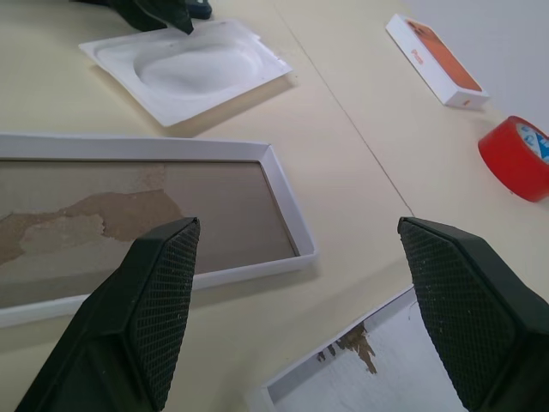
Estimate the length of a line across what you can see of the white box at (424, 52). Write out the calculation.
Real span ≈ 20.5 cm
Edges: (393, 16), (474, 108)
Span in pixels = √((474 − 393)² + (108 − 16)²) = 123 px
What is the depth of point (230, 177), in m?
0.246
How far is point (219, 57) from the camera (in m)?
0.334
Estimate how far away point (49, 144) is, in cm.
19.1
